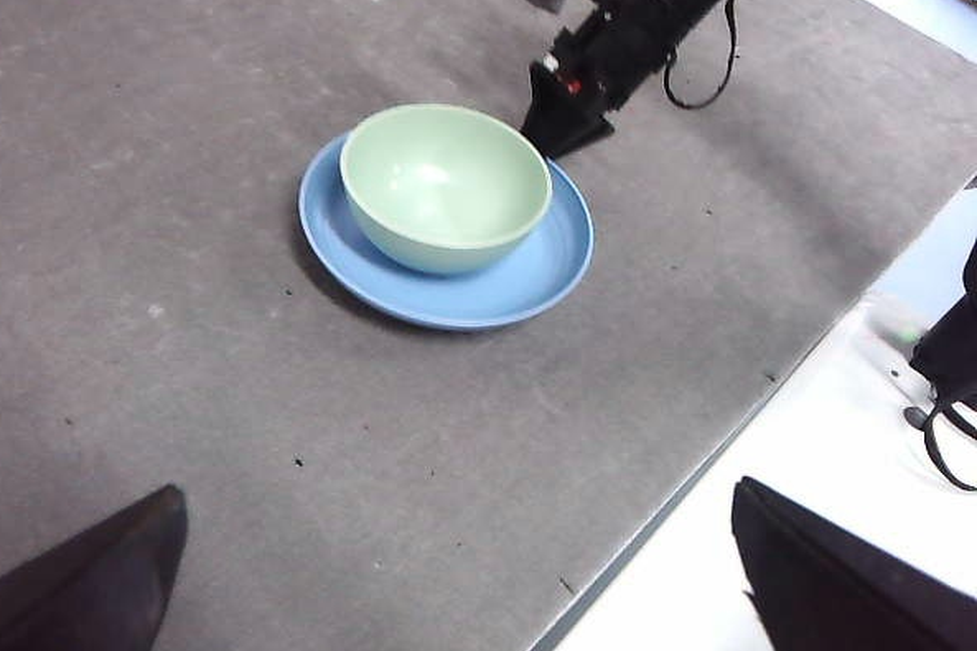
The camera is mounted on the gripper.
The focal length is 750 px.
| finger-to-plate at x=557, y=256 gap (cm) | 41.7 |
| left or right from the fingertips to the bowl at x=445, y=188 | left |
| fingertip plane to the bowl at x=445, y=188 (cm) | 43.7 |
